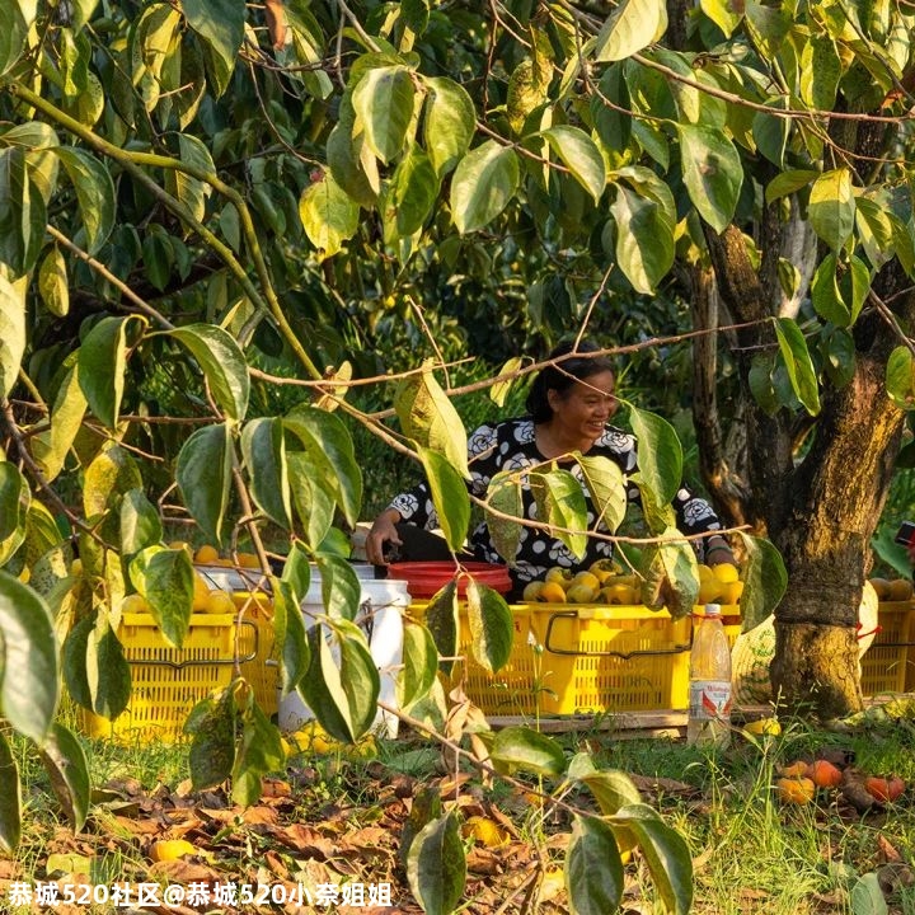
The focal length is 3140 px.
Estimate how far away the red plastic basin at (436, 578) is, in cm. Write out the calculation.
Edge pixels: (387, 577), (508, 573)
Actual size ~ 28.6 cm
Apparent size = sqrt((508 - 387)**2 + (577 - 573)**2) = 121 px
Distance from the camera = focal length * actual size / apparent size = 3140 * 28.6 / 121 = 742.2 cm
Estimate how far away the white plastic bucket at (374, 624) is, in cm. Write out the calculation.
Edge pixels: (370, 566), (371, 731)
Actual size ~ 36.8 cm
Apparent size = sqrt((371 - 370)**2 + (731 - 566)**2) = 165 px
Distance from the camera = focal length * actual size / apparent size = 3140 * 36.8 / 165 = 700.3 cm
